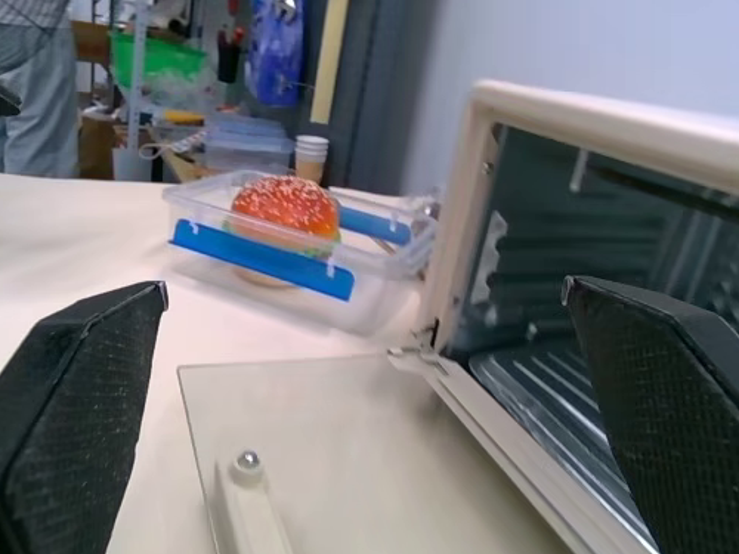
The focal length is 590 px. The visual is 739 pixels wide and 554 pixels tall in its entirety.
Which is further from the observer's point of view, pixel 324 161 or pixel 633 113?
pixel 324 161

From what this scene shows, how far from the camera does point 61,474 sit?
6.4cm

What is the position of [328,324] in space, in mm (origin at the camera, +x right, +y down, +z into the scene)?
(-33, 37, 465)

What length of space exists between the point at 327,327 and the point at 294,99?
787 mm

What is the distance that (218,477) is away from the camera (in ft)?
0.828

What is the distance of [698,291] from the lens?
422 millimetres

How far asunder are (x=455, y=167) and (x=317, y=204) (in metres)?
0.184

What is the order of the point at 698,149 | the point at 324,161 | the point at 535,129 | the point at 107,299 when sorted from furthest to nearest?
the point at 324,161
the point at 535,129
the point at 698,149
the point at 107,299

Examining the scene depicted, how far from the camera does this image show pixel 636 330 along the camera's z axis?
0.272 feet

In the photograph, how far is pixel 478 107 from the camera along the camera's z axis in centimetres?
30.4

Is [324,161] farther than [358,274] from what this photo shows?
Yes

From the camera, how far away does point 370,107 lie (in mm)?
1010

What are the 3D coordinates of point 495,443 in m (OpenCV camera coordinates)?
(0.061, 0.080, 0.287)

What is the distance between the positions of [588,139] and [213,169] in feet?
3.167

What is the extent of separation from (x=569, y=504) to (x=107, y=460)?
22.6cm

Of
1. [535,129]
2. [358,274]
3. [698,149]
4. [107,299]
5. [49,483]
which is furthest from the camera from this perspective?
[358,274]

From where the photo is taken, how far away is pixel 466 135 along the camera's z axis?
31.4cm

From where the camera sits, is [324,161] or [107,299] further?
[324,161]

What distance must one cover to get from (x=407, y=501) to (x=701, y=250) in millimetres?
278

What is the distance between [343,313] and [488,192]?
0.581 feet

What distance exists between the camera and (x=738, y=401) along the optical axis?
0.065 m

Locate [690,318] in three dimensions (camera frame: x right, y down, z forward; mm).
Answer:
(41, 5, 76)

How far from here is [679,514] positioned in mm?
74
